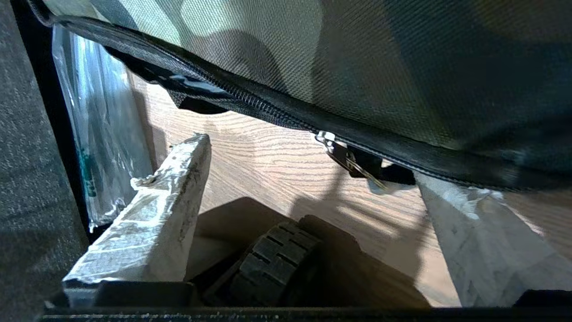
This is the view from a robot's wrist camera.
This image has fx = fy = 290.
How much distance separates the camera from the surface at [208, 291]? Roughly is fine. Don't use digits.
Thirty centimetres
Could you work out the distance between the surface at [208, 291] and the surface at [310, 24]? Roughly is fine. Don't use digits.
Twenty-eight centimetres
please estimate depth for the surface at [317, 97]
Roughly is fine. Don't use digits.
Eleven centimetres
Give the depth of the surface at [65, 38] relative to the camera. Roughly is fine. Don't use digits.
Forty-four centimetres
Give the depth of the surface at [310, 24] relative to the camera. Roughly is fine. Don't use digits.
Eleven centimetres
